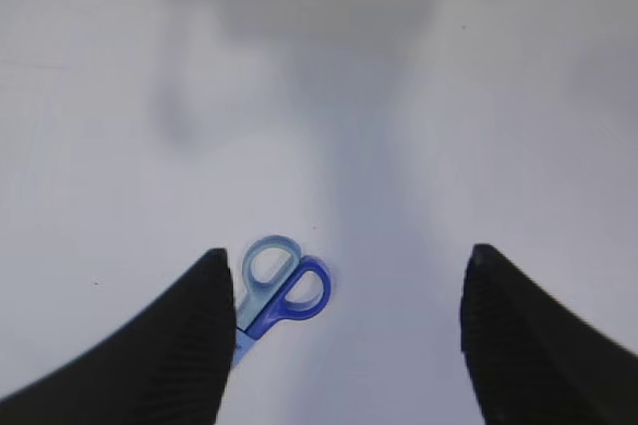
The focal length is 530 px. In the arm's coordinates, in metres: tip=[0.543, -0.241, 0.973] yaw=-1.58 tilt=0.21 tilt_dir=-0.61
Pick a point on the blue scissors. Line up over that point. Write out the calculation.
Blue scissors: at (278, 291)
Where the gripper would land: (301, 114)
Error right in the image ≈ -0.016 m
Error up in the image ≈ -0.098 m
Image right, in the arm's axes = (cos(yaw), sin(yaw)) = (cos(-1.58), sin(-1.58)) = (-0.009, -1.000)
Image up, in the arm's axes = (-sin(yaw), cos(yaw)) = (1.000, -0.009)
Move = error right × image right + error up × image up = -0.016 × (-0.009, -1.000) + (-0.098) × (1.000, -0.009) = (-0.098, 0.017) m
New position = tip + move = (0.543, -0.241) + (-0.098, 0.017) = (0.445, -0.224) m
Length of the move = √((-0.098)² + 0.017²) = 0.099 m
Lined up before the move (within 0.02 m)? 0.099 ≥ 0.02, so no
